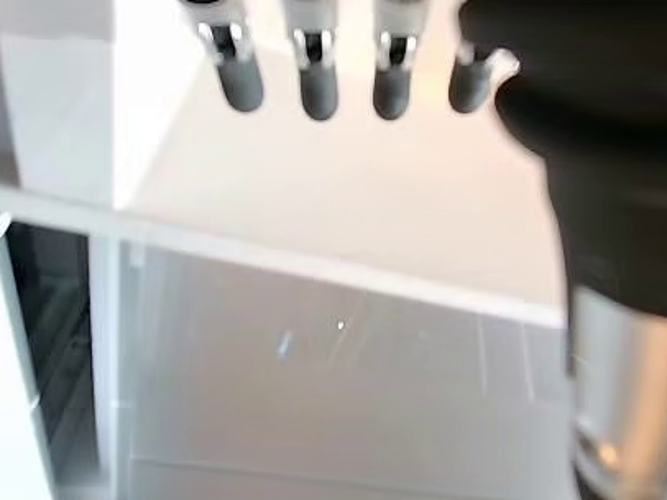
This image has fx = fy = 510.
Prompt: Estimate, in the real 3D scene, the distance from point (602, 257) to point (577, 329).
Response: 18 mm

Prompt: What is the true 3D distance from point (603, 165) to point (580, 97)?
Response: 8 mm

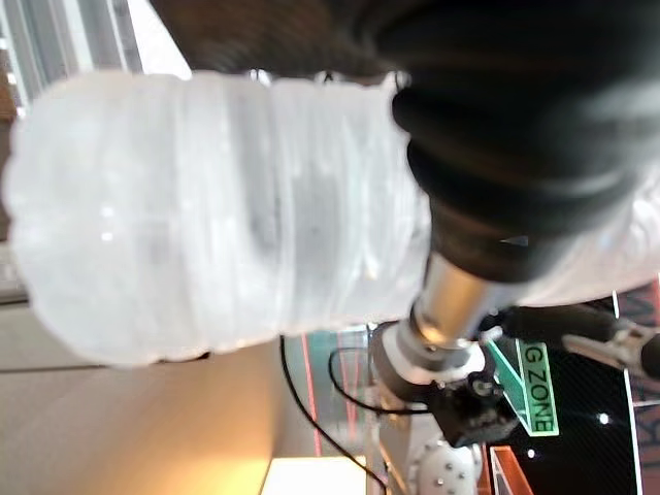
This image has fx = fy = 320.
Prompt: Estimate, in the real 3D scene, the distance from point (380, 370) to point (447, 398).
(A) 89 mm (B) 44 mm
Response: B

Prompt: What is the true 3D distance from point (125, 330) to point (191, 279)?
(A) 10 mm (B) 21 mm (C) 5 mm (D) 43 mm
Response: B

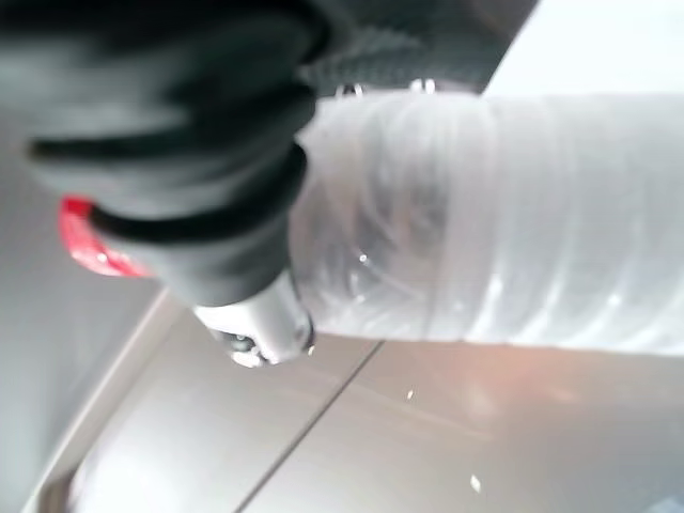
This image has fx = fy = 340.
Prompt: Estimate, in the real 3D scene, the distance from point (106, 218) to point (573, 114).
(A) 406 mm (B) 128 mm (C) 228 mm (D) 724 mm
Response: B

Prompt: What is the true 3D distance from point (55, 79) to point (291, 133)?
(A) 33 mm (B) 68 mm (C) 142 mm
Response: A

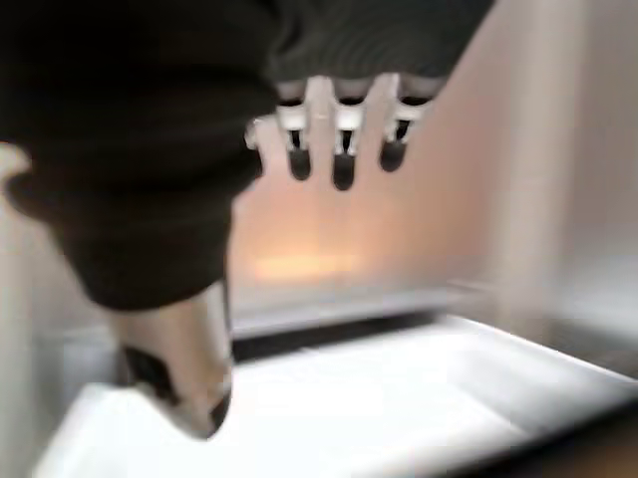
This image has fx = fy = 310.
Prompt: Estimate, in the real 3D scene, the distance from point (158, 46) to point (183, 358).
(A) 160 mm (B) 73 mm (C) 753 mm (D) 347 mm
Response: B

Prompt: What is the true 3D distance from point (400, 70) to point (184, 117)?
(A) 30 mm (B) 55 mm
Response: B

